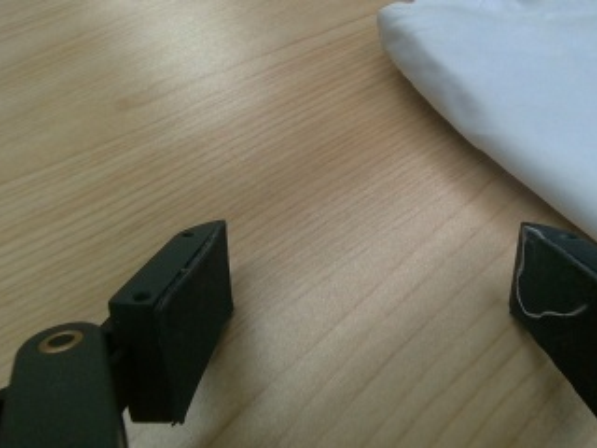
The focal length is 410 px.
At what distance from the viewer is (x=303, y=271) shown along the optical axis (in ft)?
0.357

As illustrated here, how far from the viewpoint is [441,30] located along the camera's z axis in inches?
5.23

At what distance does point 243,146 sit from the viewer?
0.132 meters

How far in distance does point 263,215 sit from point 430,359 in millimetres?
59

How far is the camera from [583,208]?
107 mm

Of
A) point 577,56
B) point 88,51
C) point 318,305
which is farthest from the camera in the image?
point 88,51

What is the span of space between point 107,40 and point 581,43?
0.583 feet

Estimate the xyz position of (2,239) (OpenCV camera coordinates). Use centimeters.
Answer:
(-8.3, 0.5, 12.2)

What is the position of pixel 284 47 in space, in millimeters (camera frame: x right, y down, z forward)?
(-5, -67, 154)

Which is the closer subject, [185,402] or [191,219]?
[185,402]

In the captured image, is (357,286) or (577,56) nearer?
(357,286)

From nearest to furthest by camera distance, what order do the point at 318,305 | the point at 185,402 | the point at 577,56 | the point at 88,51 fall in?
the point at 185,402
the point at 318,305
the point at 577,56
the point at 88,51

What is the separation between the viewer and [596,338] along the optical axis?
2.48 inches

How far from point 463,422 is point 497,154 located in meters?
0.076

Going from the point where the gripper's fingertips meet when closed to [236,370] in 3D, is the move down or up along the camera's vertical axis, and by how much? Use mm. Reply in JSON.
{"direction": "down", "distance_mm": 27}

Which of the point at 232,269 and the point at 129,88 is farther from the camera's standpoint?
the point at 129,88

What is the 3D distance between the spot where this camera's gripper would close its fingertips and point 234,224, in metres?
0.039

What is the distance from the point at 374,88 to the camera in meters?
0.140

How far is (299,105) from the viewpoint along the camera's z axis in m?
0.139

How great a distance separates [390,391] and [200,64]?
0.420 feet

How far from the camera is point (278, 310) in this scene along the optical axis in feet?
0.342

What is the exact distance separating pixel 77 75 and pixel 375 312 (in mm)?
136

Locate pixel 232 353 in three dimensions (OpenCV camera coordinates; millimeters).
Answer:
(-16, 31, 100)

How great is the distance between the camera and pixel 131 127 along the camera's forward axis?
13.9cm

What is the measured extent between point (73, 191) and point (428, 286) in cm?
10.8

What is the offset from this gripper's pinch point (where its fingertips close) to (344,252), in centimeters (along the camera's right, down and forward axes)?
(-0.8, 0.0, -0.2)

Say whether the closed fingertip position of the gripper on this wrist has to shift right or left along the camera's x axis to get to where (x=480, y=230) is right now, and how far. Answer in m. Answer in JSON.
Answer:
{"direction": "right", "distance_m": 0.031}
